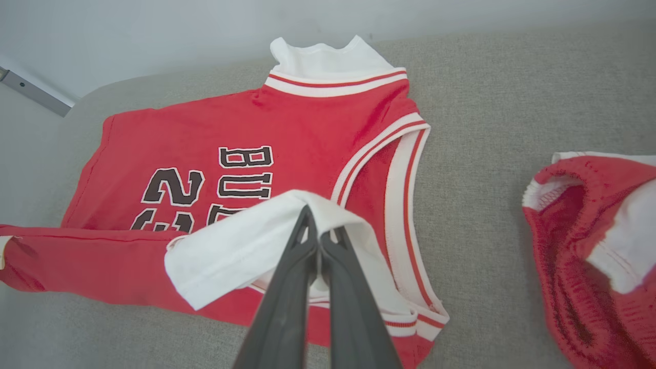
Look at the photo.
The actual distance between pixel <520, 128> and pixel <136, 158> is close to 400 mm.
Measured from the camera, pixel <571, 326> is 121 mm away.
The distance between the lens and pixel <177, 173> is 269 mm.
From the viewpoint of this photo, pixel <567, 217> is 142 mm away.
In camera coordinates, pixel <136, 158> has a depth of 302 mm.
